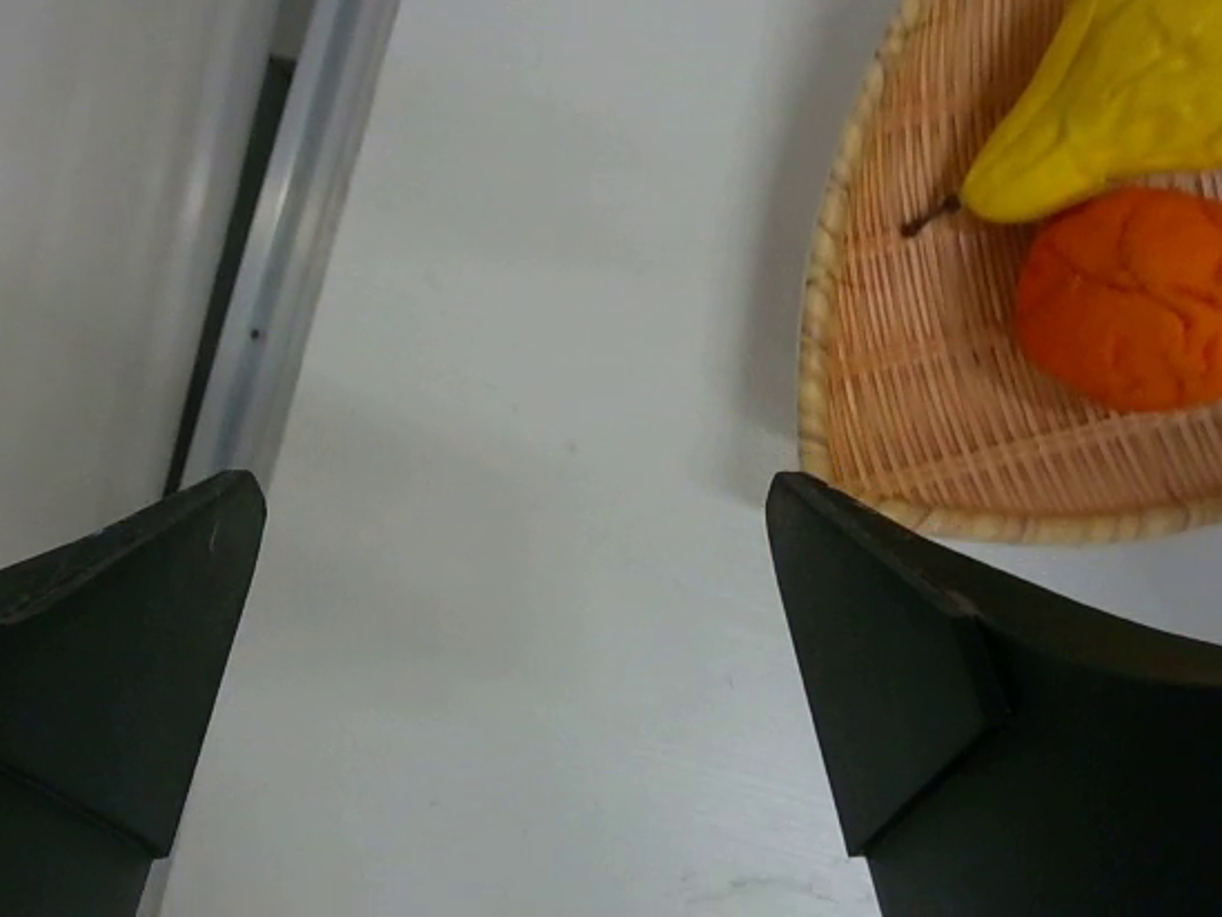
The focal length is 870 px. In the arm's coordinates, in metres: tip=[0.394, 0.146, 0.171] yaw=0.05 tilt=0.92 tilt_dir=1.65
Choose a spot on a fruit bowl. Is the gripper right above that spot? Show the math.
Fruit bowl: pixel (927, 417)
Spot straight below the gripper: (546, 458)
Gap right in the picture ≈ 0.124 m
Gap up in the picture ≈ 0.014 m
Picture right, in the arm's axes = (cos(yaw), sin(yaw)) = (cos(0.05), sin(0.05)) = (0.999, 0.050)
Picture up, in the arm's axes = (-sin(yaw), cos(yaw)) = (-0.050, 0.999)
Move = gap right * picture right + gap up * picture up = 0.124 * (0.999, 0.050) + 0.014 * (-0.050, 0.999) = (0.123, 0.020) m
New position = tip + move = (0.394, 0.146) + (0.123, 0.020) = (0.517, 0.166) m
Distance to move = sqrt(0.123^2 + 0.020^2) = 0.125 m
Lined up (within 0.02 m)? 0.125 >= 0.02, so no
